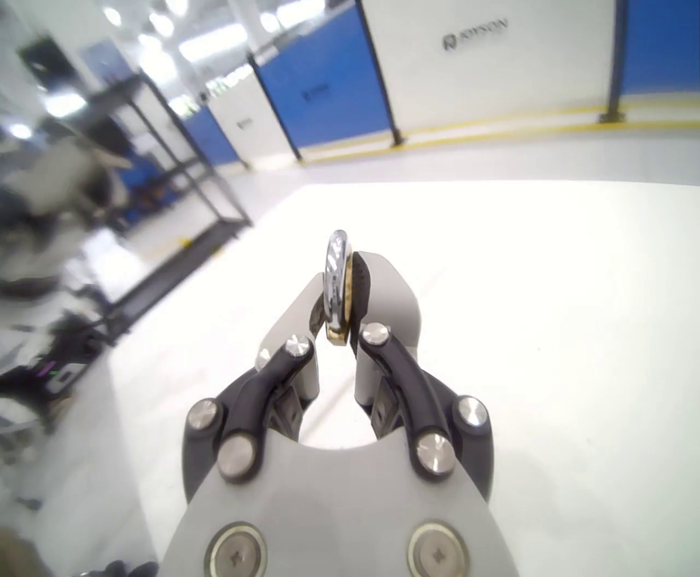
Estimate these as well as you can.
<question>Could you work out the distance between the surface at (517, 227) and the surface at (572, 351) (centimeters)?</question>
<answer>16.3 centimeters</answer>
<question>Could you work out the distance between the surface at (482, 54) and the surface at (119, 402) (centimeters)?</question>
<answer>229.1 centimeters</answer>
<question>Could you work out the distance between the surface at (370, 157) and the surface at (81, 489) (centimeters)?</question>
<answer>249.7 centimeters</answer>
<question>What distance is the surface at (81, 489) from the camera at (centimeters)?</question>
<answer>30.0 centimeters</answer>
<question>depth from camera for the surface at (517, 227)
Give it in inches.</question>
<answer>12.3 inches</answer>
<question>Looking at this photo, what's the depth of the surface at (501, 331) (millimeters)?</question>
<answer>237 millimeters</answer>
